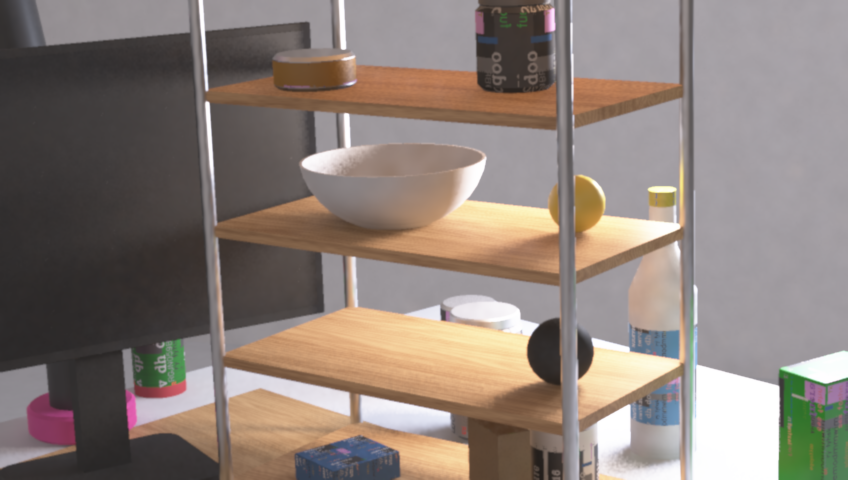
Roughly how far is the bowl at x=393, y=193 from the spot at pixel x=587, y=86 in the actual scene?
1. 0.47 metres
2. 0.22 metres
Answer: 2.
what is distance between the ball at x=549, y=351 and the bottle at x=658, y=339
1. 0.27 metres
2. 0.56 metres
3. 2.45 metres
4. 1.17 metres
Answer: 1.
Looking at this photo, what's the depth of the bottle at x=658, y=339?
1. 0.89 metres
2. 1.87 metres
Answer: 2.
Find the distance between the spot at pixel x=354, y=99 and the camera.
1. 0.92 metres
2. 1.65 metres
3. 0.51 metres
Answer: 2.
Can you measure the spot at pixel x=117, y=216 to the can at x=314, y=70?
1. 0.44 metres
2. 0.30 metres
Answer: 2.
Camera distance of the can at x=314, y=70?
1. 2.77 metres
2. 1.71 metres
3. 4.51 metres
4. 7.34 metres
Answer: 2.
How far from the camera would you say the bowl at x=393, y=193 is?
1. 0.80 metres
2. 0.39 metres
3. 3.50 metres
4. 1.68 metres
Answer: 4.
